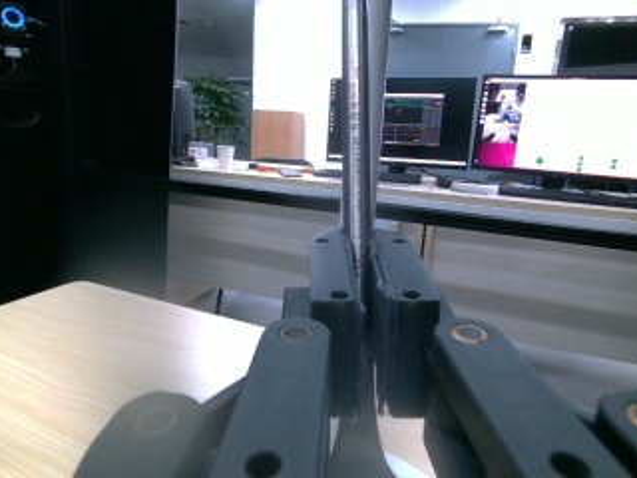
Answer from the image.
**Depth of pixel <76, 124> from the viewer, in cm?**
145.9cm.

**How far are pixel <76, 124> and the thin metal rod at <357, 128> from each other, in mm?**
1631mm.

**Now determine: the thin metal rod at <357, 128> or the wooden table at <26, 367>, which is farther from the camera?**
The wooden table.

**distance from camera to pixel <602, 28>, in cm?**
362.3cm.

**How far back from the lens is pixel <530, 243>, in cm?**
140.7cm.

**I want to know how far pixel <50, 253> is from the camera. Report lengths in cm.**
158.6cm.

